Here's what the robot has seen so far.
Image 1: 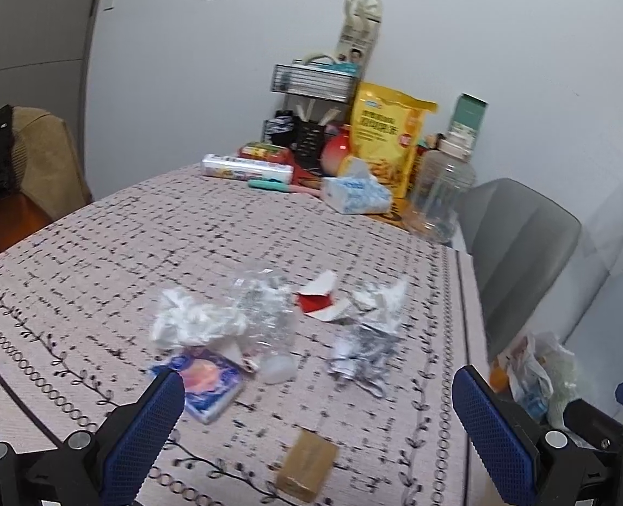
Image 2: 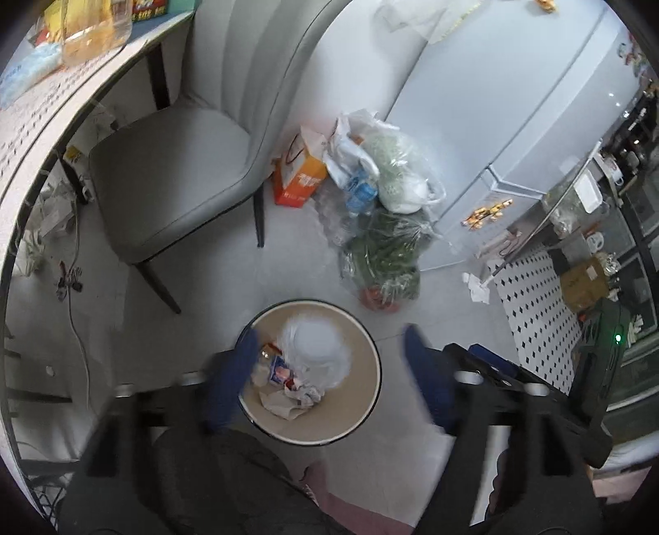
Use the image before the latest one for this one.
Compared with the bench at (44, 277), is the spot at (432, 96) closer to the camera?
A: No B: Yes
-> A
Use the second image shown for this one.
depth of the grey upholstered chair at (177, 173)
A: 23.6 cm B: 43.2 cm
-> B
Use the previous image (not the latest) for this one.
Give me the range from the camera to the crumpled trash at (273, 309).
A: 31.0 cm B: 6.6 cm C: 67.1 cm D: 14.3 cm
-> A
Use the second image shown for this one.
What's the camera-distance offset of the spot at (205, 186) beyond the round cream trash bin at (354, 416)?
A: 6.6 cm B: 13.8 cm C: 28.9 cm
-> A
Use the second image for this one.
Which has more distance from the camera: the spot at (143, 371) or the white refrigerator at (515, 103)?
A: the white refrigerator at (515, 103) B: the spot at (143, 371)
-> B
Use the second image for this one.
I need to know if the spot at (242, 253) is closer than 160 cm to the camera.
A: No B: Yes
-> B
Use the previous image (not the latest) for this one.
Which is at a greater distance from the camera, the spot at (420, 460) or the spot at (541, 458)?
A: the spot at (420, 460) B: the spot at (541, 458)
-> A
